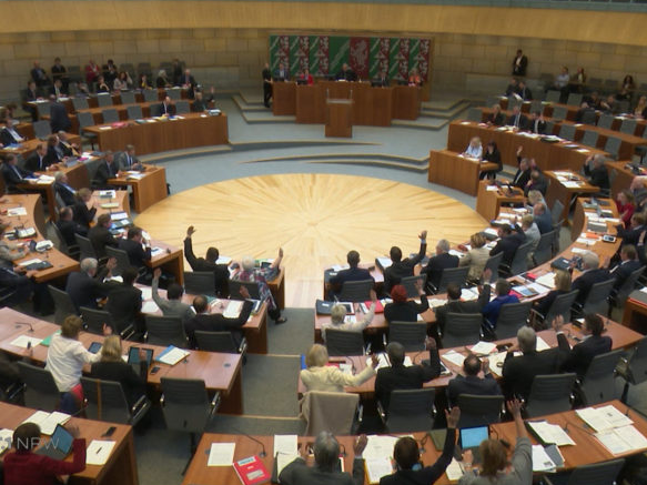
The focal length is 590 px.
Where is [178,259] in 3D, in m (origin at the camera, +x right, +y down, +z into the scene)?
(-2.51, 0.29, 10.25)

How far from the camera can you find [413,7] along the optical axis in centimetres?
2137

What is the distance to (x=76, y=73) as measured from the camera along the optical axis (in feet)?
67.6

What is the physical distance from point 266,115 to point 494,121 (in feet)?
25.9

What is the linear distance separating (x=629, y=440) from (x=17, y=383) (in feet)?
20.5

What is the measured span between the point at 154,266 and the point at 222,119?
30.2 feet

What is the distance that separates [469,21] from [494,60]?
2917 millimetres

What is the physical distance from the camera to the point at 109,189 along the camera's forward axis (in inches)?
528

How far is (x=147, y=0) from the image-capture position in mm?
20655

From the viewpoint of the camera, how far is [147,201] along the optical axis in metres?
13.9

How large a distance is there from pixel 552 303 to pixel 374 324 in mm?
2472

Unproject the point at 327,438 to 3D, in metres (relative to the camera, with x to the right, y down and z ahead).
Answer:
(0.03, 1.49, 4.48)

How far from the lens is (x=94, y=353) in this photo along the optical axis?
266 inches

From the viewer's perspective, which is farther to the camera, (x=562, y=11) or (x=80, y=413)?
(x=562, y=11)

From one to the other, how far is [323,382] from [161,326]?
2.46 meters

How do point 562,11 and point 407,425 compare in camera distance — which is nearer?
point 407,425

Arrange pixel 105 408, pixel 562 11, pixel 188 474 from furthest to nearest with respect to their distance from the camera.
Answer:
pixel 562 11 → pixel 105 408 → pixel 188 474

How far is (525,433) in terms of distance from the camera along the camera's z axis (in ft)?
16.0

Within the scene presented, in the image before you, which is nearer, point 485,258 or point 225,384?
point 225,384

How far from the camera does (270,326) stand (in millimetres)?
9188

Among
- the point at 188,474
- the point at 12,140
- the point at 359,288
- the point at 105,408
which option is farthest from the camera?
the point at 12,140

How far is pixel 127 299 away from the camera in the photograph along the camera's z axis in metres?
7.70

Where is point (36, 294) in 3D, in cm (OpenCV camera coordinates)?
(-438, 80, 905)
